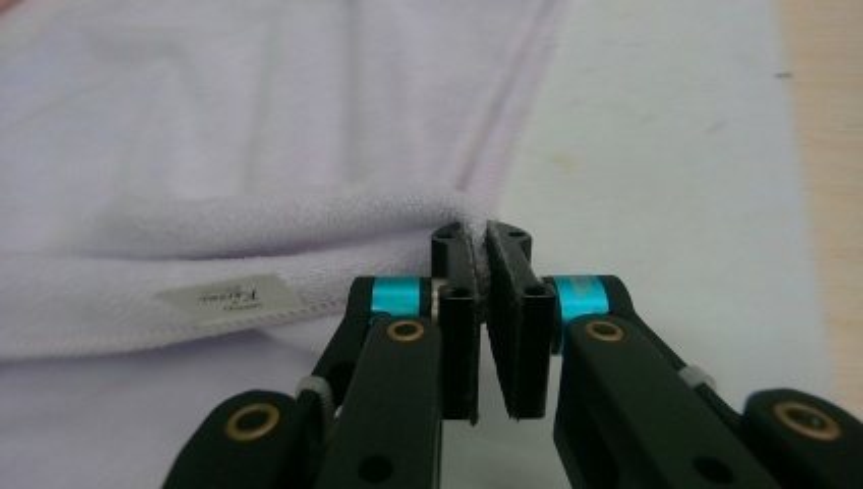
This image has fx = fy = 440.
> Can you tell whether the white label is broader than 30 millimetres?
nope
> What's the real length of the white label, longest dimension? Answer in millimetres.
My estimate is 33 millimetres.
